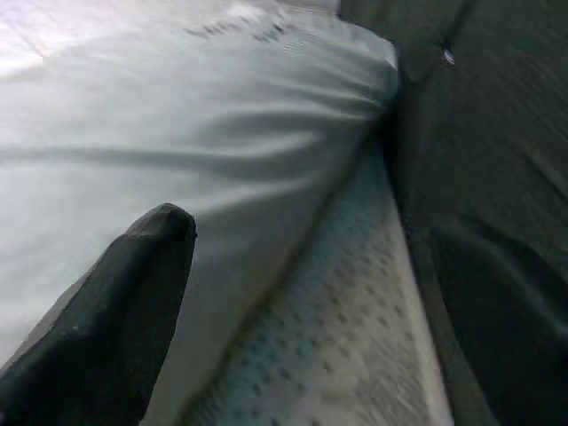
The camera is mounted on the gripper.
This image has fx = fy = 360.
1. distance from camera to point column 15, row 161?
192 millimeters
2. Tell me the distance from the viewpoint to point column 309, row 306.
310 millimeters
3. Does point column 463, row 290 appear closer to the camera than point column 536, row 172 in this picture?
yes
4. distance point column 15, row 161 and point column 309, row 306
230 millimeters
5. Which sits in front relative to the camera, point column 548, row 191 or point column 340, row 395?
point column 548, row 191
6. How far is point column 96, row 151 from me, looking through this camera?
204 millimeters
